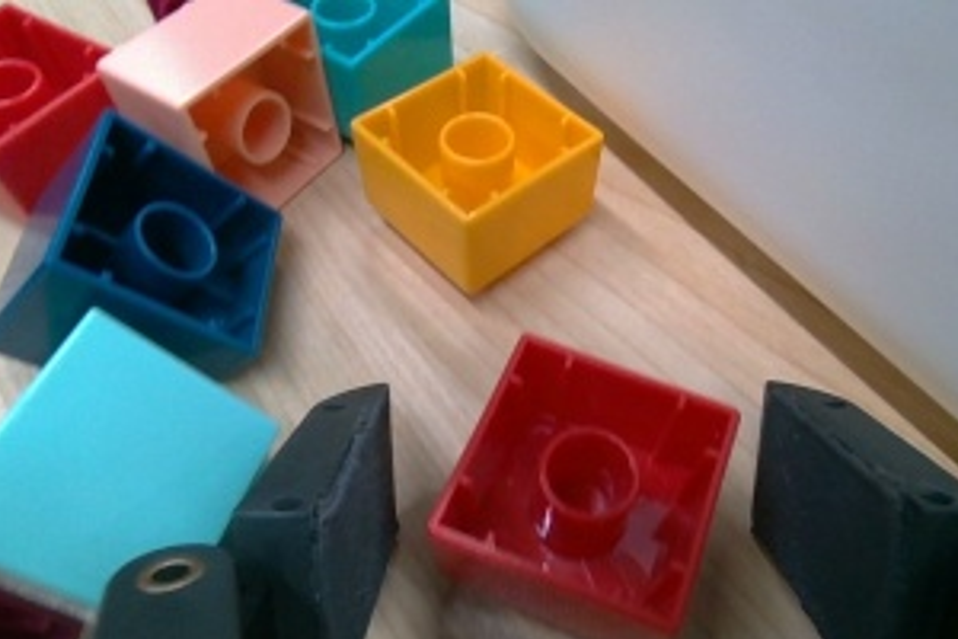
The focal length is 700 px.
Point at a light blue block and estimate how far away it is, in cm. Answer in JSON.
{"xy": [94, 458], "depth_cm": 8.4}
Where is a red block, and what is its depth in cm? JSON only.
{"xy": [585, 487], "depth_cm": 10.0}
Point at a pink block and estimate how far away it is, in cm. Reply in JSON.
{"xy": [231, 87], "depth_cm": 12.1}
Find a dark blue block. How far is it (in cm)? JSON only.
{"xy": [151, 247], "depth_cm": 11.4}
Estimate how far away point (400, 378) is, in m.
0.120
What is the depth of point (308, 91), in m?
0.133
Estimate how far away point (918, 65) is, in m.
0.083
